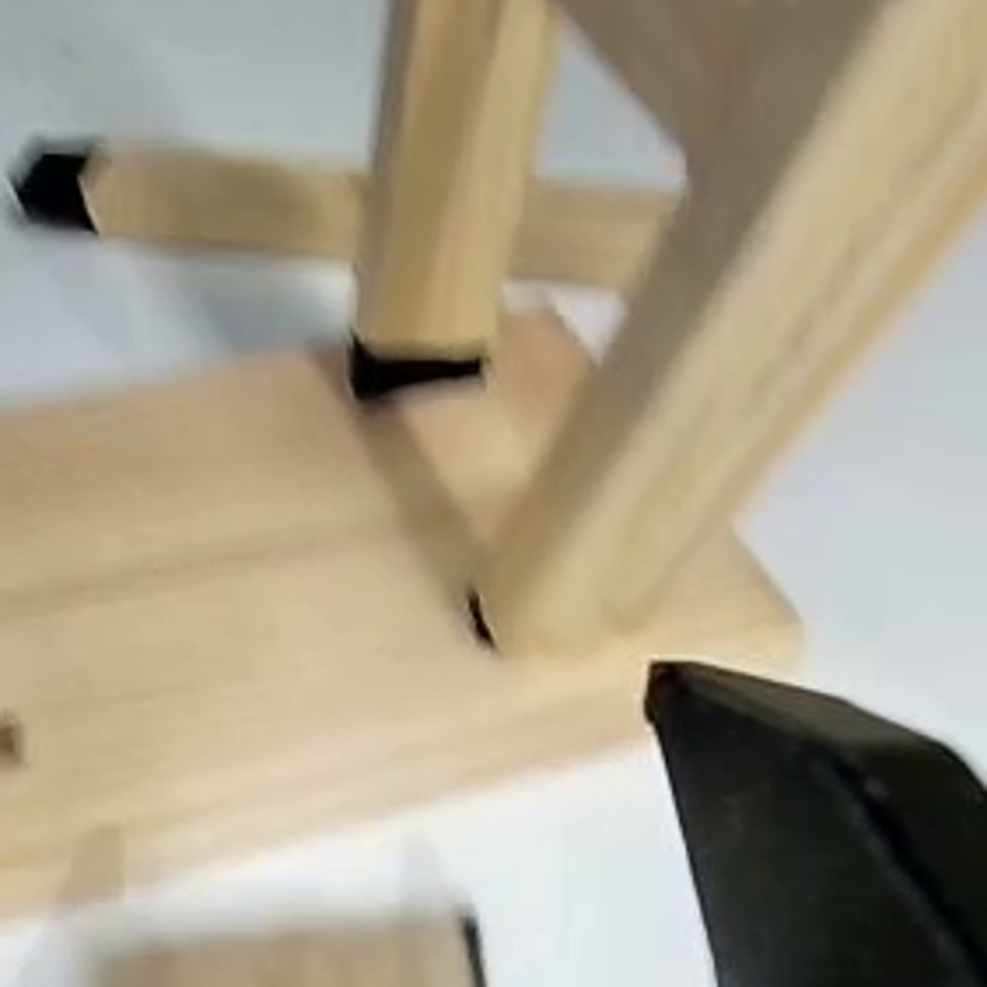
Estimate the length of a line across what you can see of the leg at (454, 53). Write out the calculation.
Actual span ≈ 3.4 cm
Opposite edges: (389, 41), (547, 72)
Span in pixels = √((547 − 389)² + (72 − 41)²) = 161 px
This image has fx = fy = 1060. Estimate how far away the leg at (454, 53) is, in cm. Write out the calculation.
Depth = focal length × actual span ÷ span in pixels = 1060 × 3.4 ÷ 161 = 22.4 cm
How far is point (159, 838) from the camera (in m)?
0.207
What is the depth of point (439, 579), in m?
0.243
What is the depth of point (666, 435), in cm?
17.7
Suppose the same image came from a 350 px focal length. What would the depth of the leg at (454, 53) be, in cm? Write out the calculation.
Depth = focal length × actual span ÷ span in pixels = 350 × 3.4 ÷ 161 = 7.4 cm
